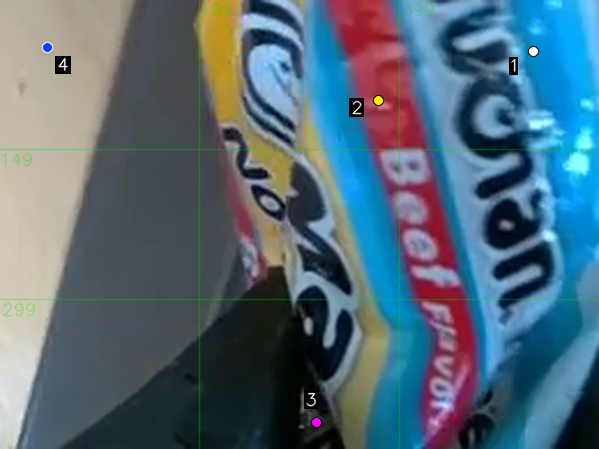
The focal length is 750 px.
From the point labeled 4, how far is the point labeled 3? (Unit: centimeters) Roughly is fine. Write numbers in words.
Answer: Sixteen centimetres
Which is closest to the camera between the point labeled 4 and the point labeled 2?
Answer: The point labeled 2
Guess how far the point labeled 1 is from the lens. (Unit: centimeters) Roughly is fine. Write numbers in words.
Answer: Six centimetres
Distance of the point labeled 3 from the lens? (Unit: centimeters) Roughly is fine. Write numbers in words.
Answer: Eight centimetres
